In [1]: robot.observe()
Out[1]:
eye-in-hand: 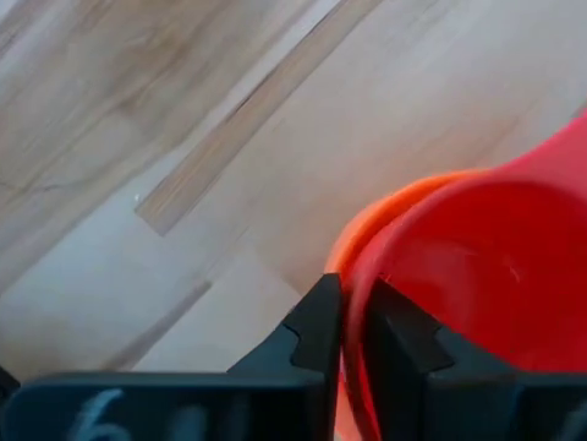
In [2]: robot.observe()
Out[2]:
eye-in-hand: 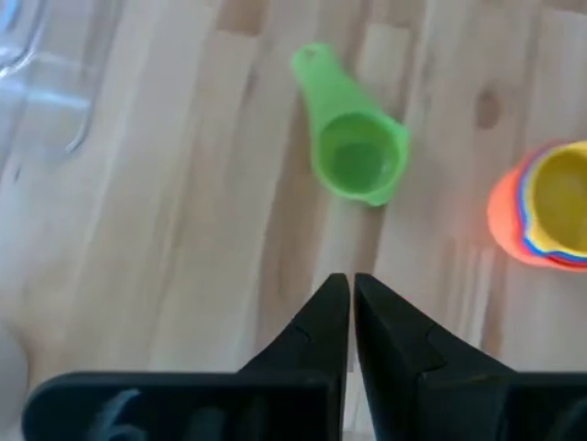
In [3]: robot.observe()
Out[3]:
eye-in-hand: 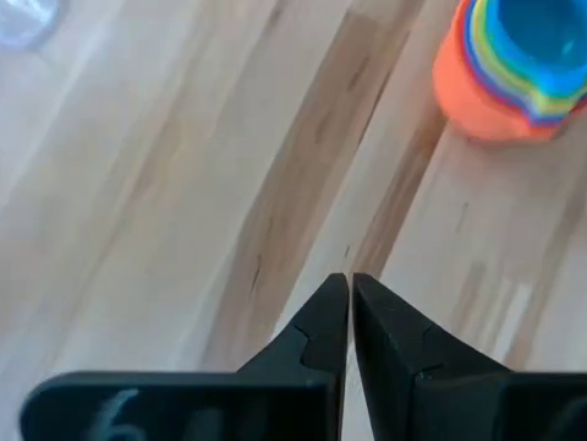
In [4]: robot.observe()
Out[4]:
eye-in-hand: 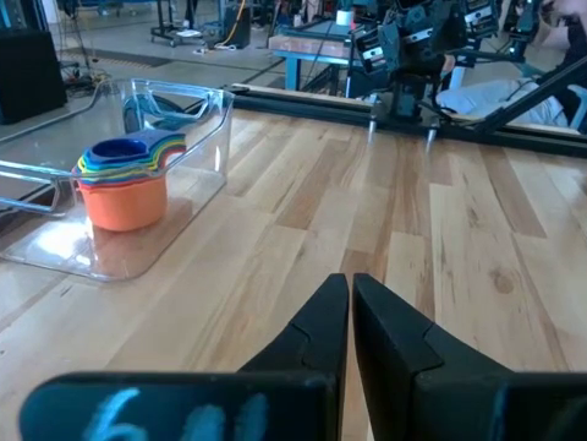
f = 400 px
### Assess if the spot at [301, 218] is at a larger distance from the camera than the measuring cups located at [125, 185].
Yes

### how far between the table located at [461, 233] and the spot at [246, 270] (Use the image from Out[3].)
13.3 cm

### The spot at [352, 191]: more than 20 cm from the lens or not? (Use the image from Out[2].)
Yes

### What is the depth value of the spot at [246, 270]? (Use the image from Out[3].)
24.0 cm

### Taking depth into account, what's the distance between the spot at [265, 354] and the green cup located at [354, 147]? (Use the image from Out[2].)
26.3 cm

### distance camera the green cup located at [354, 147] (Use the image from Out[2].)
30.9 cm

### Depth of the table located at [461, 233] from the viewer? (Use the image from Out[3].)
23.7 cm

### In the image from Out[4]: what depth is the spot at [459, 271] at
37.6 cm

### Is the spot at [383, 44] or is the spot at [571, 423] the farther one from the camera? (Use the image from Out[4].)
The spot at [383, 44]

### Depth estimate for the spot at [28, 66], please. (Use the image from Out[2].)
34.9 cm

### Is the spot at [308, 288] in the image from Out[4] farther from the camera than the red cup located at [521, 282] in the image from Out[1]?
Yes

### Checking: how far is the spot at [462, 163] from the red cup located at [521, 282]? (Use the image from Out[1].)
5.5 cm

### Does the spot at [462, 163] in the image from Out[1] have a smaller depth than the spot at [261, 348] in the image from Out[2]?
Yes

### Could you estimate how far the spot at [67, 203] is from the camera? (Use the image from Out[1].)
16.6 cm

